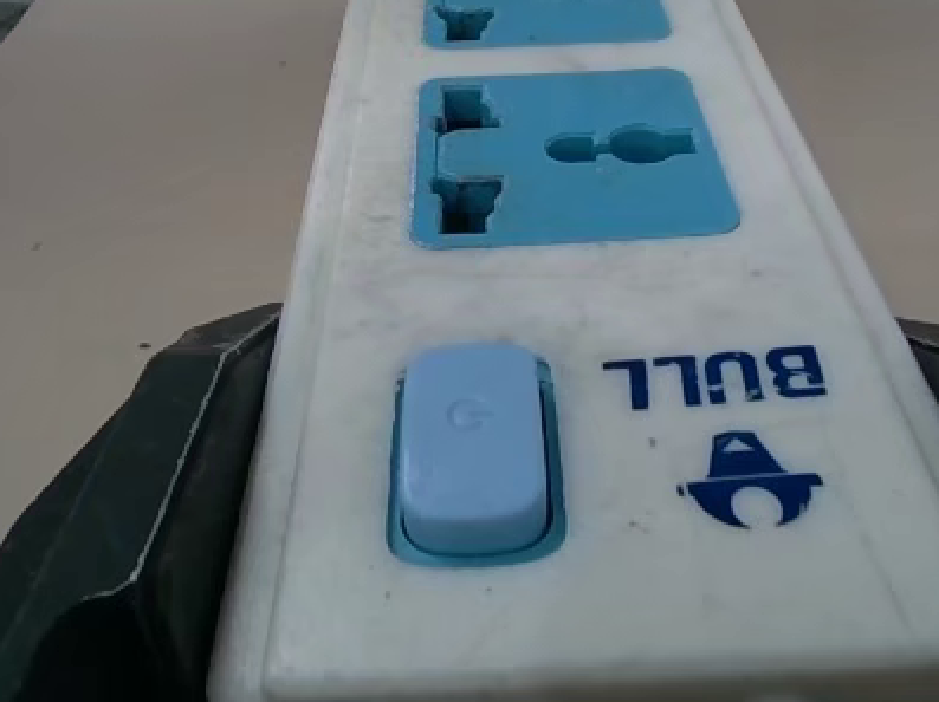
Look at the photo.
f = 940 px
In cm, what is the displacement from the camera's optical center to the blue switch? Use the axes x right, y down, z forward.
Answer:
(-0.2, 1.6, 6.6)
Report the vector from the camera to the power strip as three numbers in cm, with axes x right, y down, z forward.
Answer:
(0.8, 1.6, 6.9)
